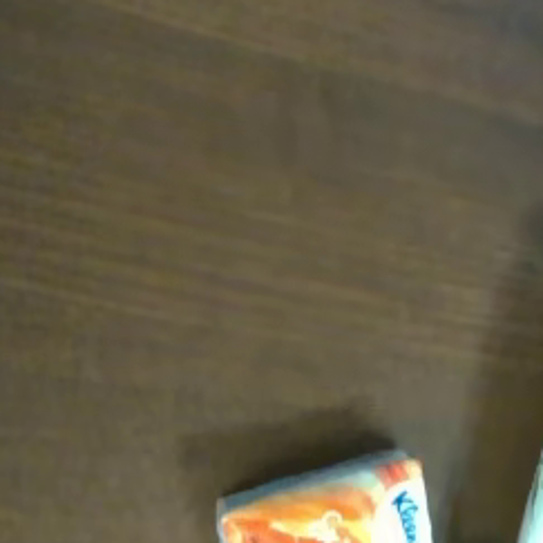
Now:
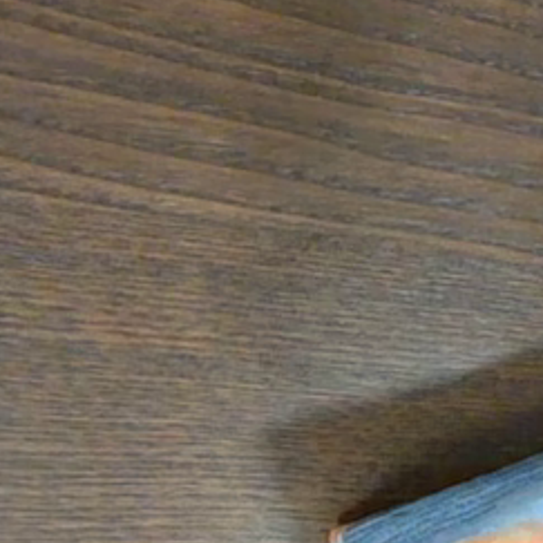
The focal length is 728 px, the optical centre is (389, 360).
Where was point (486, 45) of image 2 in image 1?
[292, 242]
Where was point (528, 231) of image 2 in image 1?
[321, 331]
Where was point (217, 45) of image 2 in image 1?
[163, 241]
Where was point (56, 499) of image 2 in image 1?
[62, 466]
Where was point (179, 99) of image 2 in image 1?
[143, 264]
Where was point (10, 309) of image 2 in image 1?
[52, 360]
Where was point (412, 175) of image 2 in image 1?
[257, 301]
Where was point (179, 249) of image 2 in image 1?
[139, 334]
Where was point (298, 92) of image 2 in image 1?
[200, 262]
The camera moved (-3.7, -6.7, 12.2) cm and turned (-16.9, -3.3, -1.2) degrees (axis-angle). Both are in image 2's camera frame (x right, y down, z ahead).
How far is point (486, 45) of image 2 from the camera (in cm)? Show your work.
In image 1: (292, 242)
Lens distortion: small
Without the rotation = (292, 242) rotated by (16.9, 3.3, 1.2) degrees = (332, 3)
Parallax in x = 332 - 486 = -154 px
Pixels from centre = 332 - 389 = -57 px
Depth = (focal length * move right - pixels from centre * move ahead) / parallax = (728 * (-3.7) - (-57) * 12.2) / (-154) = (-2693.6 - (-695.4)) / (-154) = -1998.2 / (-154) = 13.0 cm
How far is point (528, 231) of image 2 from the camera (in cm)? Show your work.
In image 1: (321, 331)
Lens distortion: small
Without the rotation = (321, 331) rotated by (16.9, 3.3, 1.2) degrees = (364, 106)
Parallax in x = 364 - 528 = -164 px
Pixels from centre = 364 - 389 = -25 px
Depth = (focal length * move right - pixels from centre * move ahead) / parallax = (728 * (-3.7) - (-25) * 12.2) / (-164) = (-2693.6 - (-305)) / (-164) = -2388.6 / (-164) = 14.6 cm
